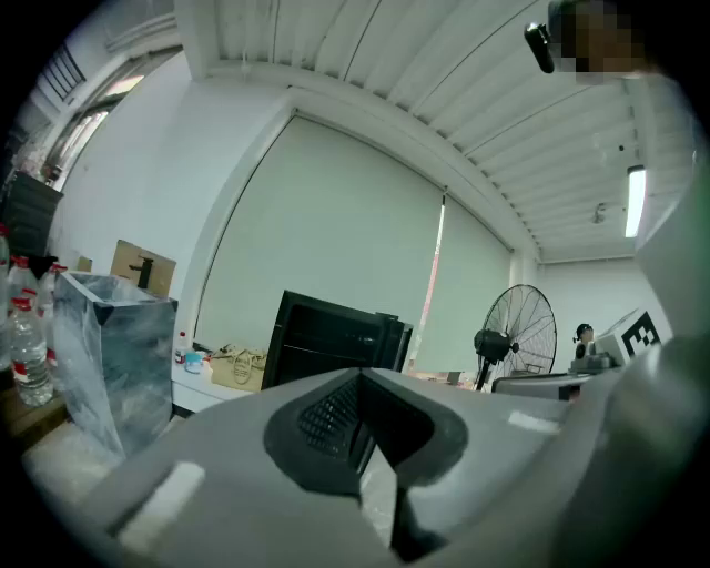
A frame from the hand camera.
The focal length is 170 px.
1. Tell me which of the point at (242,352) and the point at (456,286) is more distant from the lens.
the point at (456,286)
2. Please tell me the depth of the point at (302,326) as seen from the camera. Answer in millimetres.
509 mm
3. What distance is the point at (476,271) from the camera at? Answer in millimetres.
1737 mm
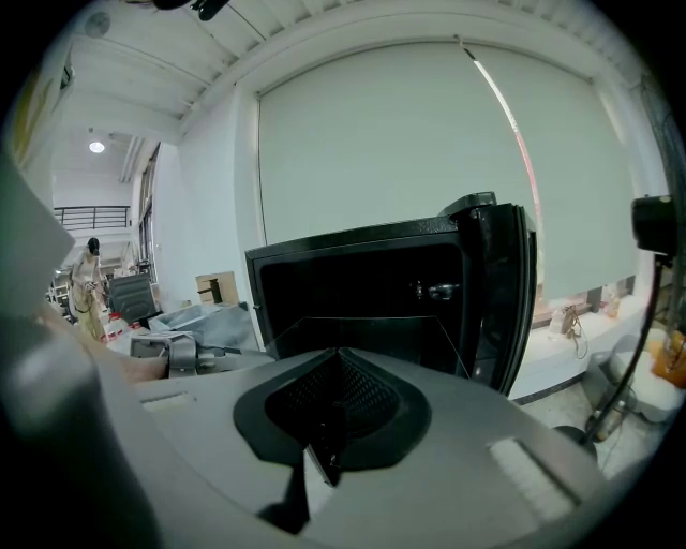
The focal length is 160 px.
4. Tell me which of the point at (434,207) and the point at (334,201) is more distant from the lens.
the point at (334,201)
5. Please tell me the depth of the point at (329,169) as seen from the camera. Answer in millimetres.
823 mm
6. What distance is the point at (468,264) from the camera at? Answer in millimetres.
161 mm
